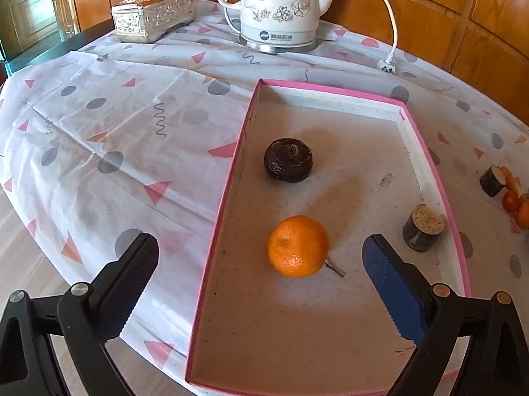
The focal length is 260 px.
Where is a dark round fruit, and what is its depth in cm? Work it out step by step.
Pixel: (287, 159)
Opposite edges: (263, 160), (313, 160)
Apparent size = 313 - 263 = 50 px
True size ≈ 4.2 cm
Depth = focal length * true size / apparent size = 260 * 4.2 / 50 = 21.8 cm
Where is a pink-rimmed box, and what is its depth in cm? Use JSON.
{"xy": [235, 158], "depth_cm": 20.4}
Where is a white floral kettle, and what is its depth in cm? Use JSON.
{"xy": [281, 1], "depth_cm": 36.1}
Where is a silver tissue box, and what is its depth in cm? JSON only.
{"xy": [154, 13], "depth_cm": 43.6}
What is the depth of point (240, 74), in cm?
35.4
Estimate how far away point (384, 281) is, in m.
0.08
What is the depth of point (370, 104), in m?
0.29
